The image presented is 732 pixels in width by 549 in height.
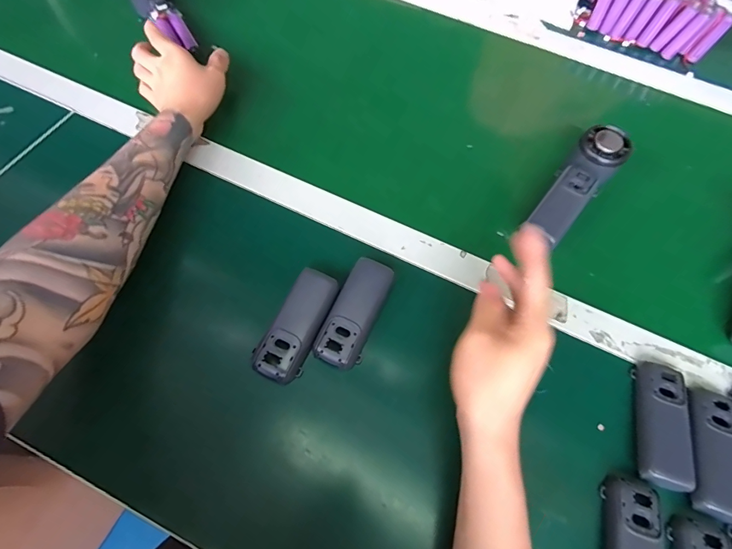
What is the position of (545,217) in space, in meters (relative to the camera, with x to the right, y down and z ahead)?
(0.192, -0.061, 0.439)

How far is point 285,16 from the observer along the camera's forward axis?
73.1 cm

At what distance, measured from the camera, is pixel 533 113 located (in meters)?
0.957

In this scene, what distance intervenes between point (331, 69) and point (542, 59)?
46.6cm

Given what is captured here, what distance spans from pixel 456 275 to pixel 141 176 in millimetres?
321

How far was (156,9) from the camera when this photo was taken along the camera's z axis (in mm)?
557

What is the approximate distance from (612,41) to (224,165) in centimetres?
62.0

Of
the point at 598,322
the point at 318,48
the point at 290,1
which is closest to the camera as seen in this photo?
the point at 598,322

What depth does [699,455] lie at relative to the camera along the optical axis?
1.121ft

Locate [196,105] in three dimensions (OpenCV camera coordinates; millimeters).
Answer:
(-184, -184, 445)

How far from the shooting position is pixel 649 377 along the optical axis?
14.75 inches

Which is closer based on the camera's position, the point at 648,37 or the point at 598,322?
the point at 598,322

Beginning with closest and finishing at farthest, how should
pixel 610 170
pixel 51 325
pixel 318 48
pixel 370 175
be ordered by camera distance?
pixel 51 325, pixel 610 170, pixel 318 48, pixel 370 175

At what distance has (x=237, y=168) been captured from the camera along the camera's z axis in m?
0.467

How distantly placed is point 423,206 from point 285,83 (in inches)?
16.87

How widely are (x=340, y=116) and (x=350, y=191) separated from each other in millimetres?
169

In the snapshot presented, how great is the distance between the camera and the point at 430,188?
3.362ft

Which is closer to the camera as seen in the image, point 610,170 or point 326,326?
point 326,326

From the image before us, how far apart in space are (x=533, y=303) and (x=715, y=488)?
21.6 centimetres

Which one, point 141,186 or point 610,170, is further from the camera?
point 610,170

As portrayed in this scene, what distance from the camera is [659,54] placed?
2.046ft

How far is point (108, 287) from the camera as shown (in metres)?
0.335

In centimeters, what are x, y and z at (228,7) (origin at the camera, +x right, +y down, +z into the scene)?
(-22.4, -43.6, 66.8)
